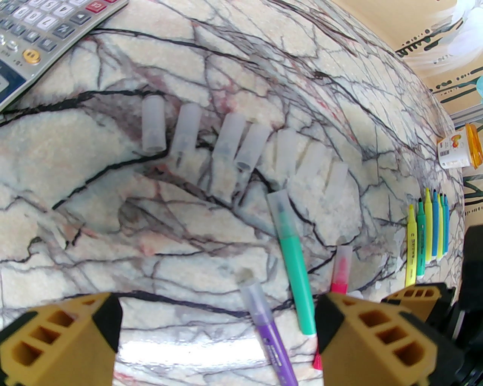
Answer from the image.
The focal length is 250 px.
Making a collage where they overlap and the real depth order is kept, which of the pink pen at [341, 271] or the calculator goes in front? -> the calculator
Which side of the calculator would you tap to send it toward the middle of the picture, right or left? -> left
Mirror the photo across its vertical centre line. From the calculator, which way is the green pen at [279, 202] now, left or right? -> left
With scissors working up from the picture's bottom, which of the calculator or the pink pen at [341, 271] do they reach first? -> the pink pen
Going to the green pen at [279, 202] and then back again, does the gripper move leftward first, in the camera's view? -> no
